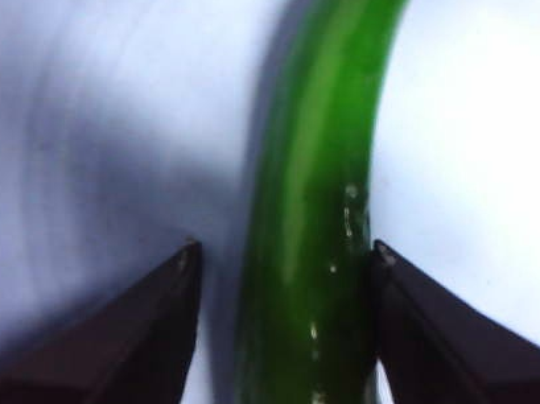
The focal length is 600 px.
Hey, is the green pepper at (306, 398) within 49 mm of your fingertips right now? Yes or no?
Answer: yes
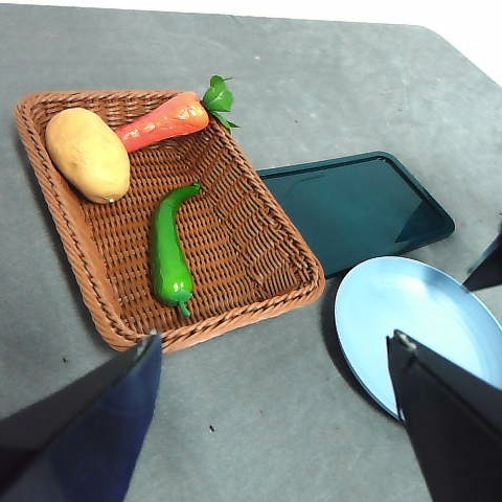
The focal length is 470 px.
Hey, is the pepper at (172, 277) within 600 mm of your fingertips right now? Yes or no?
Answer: yes
